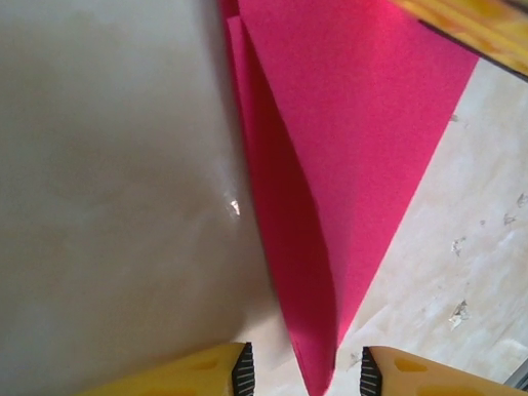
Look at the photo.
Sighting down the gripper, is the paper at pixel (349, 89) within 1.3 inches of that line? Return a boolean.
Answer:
False
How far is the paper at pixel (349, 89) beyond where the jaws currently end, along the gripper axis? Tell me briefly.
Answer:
0.5 inches.
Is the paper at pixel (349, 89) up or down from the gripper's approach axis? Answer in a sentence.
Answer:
You'd move up.
